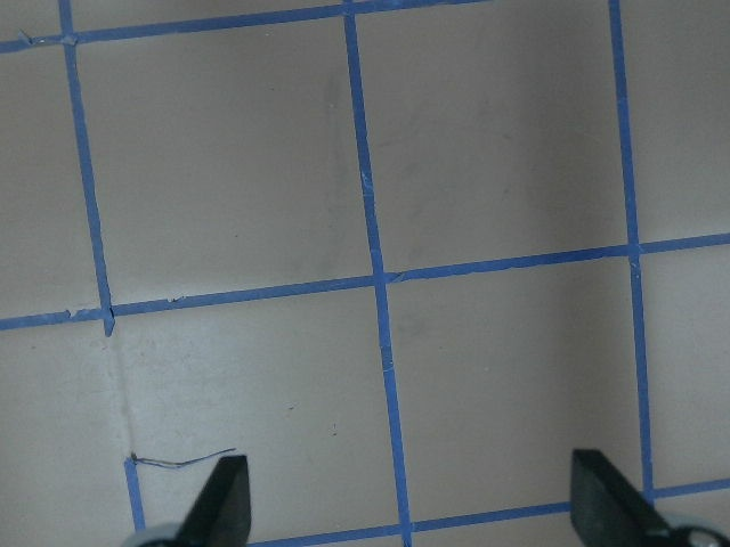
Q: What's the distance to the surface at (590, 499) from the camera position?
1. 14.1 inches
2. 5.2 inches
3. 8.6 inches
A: 2. 5.2 inches
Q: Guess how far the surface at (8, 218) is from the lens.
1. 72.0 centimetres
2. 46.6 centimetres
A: 2. 46.6 centimetres
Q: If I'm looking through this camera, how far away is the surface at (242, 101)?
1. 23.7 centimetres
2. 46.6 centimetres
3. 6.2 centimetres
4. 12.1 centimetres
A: 2. 46.6 centimetres
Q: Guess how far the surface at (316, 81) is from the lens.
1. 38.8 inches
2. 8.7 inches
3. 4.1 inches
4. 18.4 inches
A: 4. 18.4 inches
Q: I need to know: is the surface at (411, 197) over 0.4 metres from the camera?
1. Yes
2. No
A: 1. Yes
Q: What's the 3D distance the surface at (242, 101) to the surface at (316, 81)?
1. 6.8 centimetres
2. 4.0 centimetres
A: 1. 6.8 centimetres
